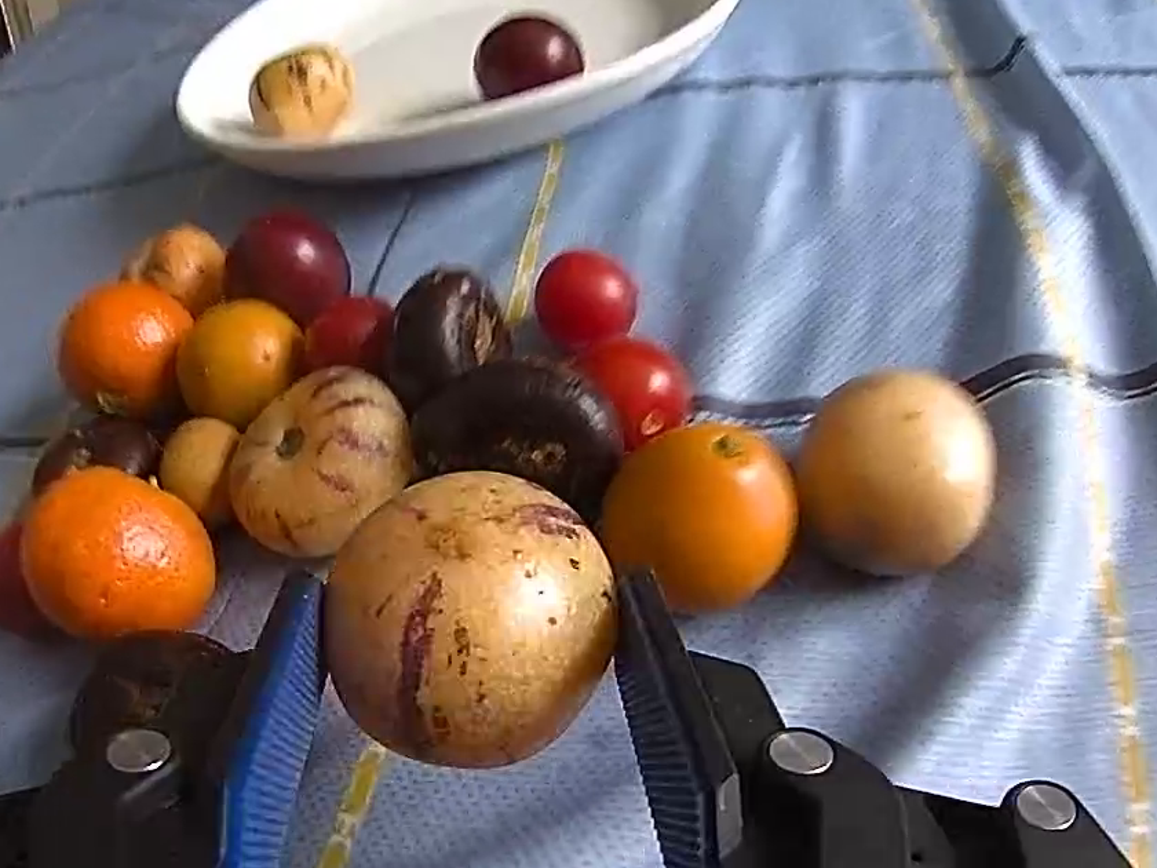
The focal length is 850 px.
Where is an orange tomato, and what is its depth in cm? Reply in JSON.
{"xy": [697, 517], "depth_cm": 14.7}
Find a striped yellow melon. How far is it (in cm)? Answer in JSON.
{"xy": [470, 620], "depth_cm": 10.7}
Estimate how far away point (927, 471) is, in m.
0.14
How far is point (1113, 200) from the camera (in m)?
0.20
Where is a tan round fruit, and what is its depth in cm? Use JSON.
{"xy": [897, 473], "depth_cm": 14.7}
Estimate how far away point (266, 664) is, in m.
0.10
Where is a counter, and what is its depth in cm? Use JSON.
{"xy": [1090, 211], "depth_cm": 20.1}
